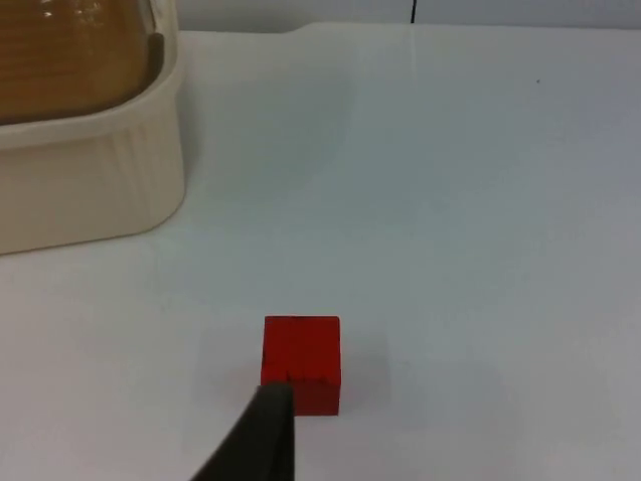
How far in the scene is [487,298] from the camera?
47.5cm

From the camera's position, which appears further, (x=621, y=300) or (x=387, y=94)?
(x=387, y=94)

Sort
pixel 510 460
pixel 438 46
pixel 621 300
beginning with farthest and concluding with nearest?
pixel 438 46 → pixel 621 300 → pixel 510 460

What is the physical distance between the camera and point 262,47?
70.2 cm

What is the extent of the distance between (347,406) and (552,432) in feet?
0.445

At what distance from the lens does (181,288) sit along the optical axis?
1.565ft

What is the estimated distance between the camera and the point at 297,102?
25.06 inches

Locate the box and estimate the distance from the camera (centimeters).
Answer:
(91, 181), 44.7 centimeters

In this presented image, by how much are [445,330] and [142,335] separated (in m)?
0.223

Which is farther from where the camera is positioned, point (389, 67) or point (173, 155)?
point (389, 67)

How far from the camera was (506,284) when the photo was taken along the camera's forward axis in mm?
484

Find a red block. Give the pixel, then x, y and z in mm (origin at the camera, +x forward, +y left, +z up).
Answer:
(302, 362), at (375, 11, -75)

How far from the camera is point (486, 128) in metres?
0.612

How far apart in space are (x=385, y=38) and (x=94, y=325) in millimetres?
465

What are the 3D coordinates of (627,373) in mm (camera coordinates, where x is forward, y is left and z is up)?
(434, -216, -94)

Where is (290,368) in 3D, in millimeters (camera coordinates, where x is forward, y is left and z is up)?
(372, 18, -78)

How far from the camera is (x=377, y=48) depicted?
2.308 ft

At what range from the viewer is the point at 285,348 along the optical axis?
1.251 feet

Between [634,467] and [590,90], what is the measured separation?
412mm
